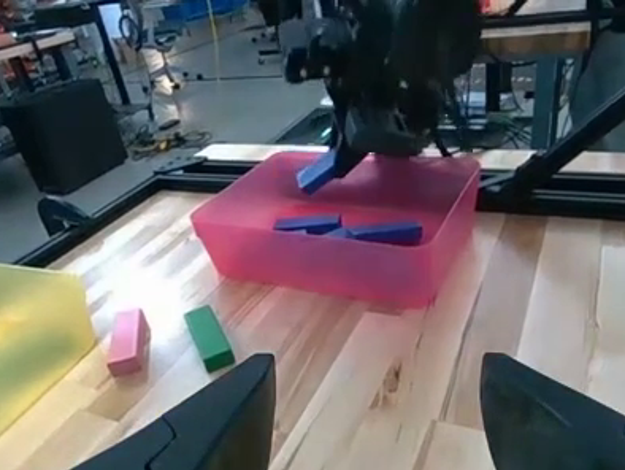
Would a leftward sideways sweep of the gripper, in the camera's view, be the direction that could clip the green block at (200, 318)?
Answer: yes
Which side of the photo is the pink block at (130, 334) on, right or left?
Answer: left
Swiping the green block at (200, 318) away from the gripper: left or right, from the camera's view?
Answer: left
